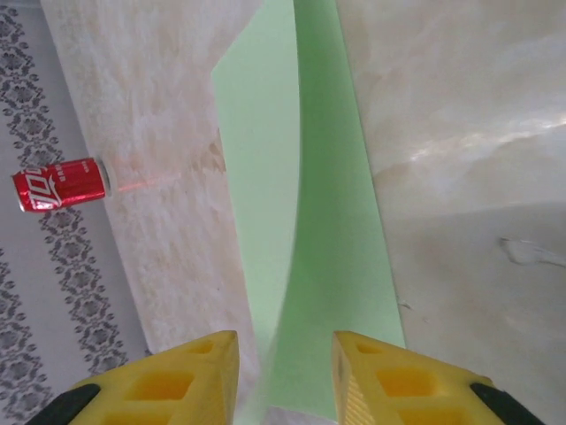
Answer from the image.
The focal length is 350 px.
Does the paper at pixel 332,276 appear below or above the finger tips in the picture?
The paper at pixel 332,276 appears above the finger tips in the picture.
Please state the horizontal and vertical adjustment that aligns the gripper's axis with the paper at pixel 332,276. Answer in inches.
Shift 0.9 in right and 0.8 in down.
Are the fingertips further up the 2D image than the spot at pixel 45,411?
Yes.
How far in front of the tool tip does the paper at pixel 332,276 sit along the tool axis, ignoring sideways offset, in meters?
0.061 m or so.
